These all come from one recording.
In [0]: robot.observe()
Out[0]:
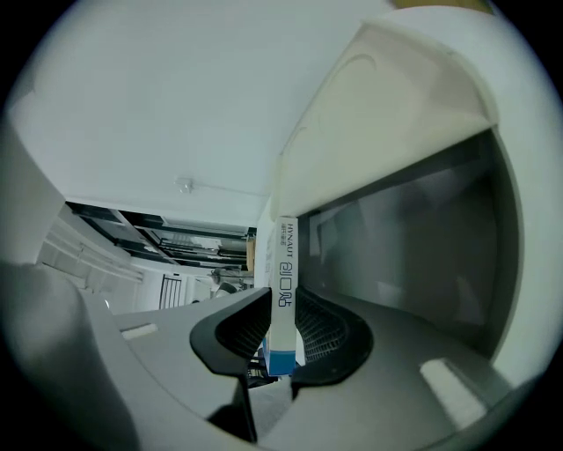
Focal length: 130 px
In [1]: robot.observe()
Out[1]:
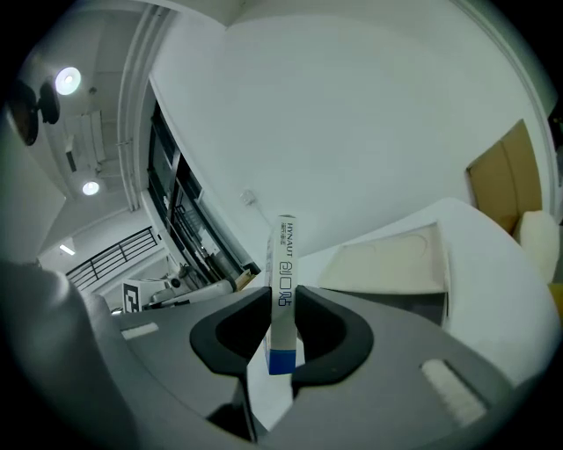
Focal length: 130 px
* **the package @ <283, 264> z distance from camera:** 10.6 centimetres.
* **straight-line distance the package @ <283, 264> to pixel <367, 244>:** 26.1 centimetres.
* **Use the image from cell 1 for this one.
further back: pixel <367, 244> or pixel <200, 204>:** Pixel <200, 204>.
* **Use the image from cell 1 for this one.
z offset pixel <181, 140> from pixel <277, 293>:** 89.5 centimetres.
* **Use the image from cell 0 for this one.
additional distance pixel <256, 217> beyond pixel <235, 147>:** 46.3 centimetres.
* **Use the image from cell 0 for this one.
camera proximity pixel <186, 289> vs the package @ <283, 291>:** The package @ <283, 291>.
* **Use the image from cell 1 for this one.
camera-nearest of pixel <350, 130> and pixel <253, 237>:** Pixel <350, 130>.
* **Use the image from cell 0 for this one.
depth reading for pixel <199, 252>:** 230.3 centimetres.
